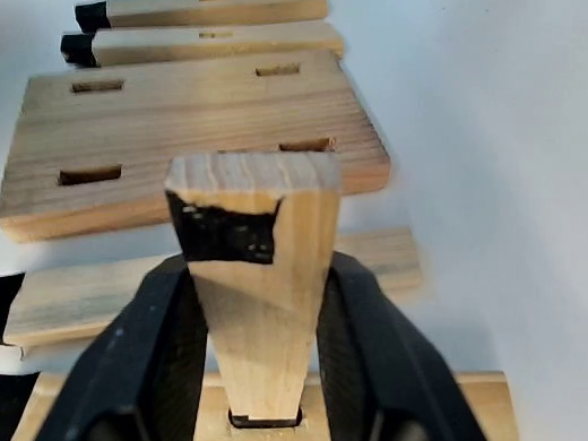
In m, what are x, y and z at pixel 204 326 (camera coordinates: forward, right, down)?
(0.078, -0.021, 0.025)

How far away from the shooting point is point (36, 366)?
0.146 meters

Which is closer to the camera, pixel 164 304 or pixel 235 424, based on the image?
pixel 164 304

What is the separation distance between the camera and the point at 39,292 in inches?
6.29

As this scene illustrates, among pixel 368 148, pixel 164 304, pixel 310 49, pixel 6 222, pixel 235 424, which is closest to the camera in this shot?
pixel 164 304

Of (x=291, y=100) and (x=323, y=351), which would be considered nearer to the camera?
(x=323, y=351)

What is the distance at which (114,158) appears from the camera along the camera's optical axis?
0.202m

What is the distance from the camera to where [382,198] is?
0.761 ft

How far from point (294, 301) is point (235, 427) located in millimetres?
74

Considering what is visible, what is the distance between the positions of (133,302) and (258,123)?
18.7 cm

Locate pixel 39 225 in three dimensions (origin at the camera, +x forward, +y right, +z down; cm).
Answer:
(18.0, -14.0, 0.3)

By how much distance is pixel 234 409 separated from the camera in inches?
4.30

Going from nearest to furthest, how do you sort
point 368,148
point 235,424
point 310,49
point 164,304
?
point 164,304 → point 235,424 → point 368,148 → point 310,49

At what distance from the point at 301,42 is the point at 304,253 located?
0.921 feet

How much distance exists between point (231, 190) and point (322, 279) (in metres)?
0.028

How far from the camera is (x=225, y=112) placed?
0.236 m

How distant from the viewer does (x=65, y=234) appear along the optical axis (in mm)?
189

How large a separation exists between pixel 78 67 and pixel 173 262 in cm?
29.2

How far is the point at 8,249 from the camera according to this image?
181mm

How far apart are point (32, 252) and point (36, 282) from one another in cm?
2.7

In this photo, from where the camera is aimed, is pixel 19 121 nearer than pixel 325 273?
No

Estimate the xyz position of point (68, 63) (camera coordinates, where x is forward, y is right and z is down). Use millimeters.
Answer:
(284, -190, -132)

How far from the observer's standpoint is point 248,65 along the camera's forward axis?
0.898 feet
